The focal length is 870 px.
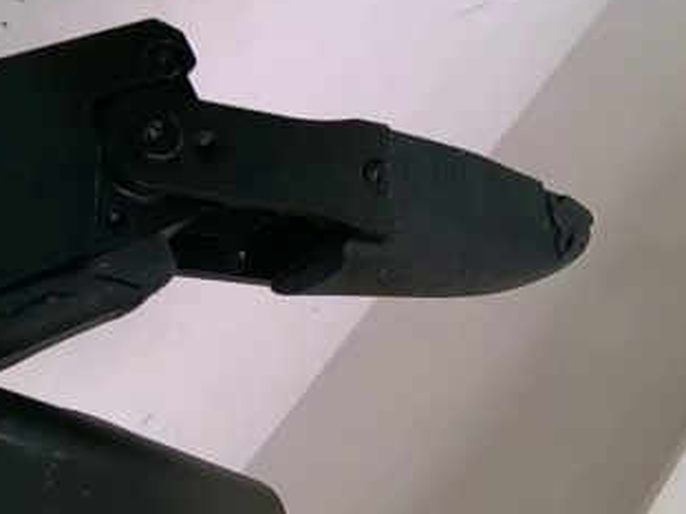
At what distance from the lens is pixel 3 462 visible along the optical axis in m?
0.06

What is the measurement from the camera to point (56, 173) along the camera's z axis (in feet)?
0.26

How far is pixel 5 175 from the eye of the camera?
77 mm

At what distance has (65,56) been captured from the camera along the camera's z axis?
8.2cm

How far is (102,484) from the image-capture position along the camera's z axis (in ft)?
0.23

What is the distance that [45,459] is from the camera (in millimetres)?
66
